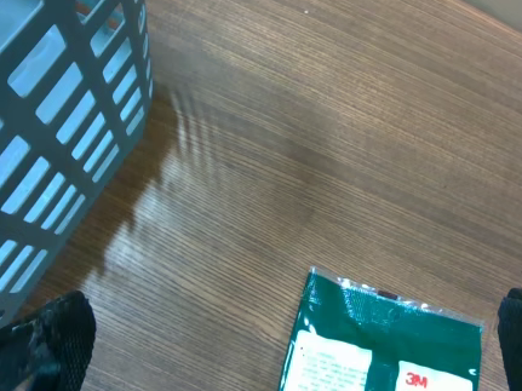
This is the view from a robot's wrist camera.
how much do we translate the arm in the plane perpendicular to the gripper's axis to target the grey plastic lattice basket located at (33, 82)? left by 0.098m; up by 0.039m
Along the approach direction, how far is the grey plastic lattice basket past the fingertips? 0.074m
